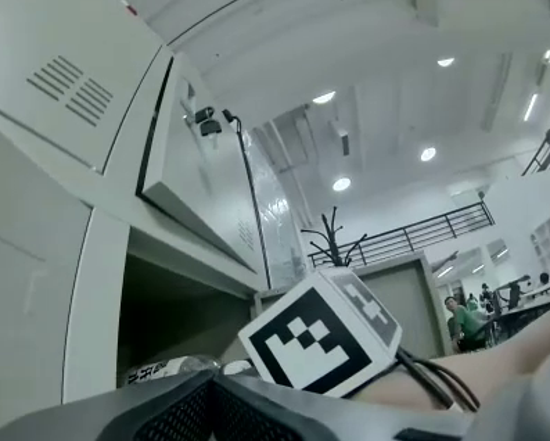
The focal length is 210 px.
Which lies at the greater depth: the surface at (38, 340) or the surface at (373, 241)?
The surface at (373, 241) is further.
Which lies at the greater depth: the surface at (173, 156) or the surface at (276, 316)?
The surface at (173, 156) is further.
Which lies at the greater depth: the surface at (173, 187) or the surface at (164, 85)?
The surface at (164, 85) is further.
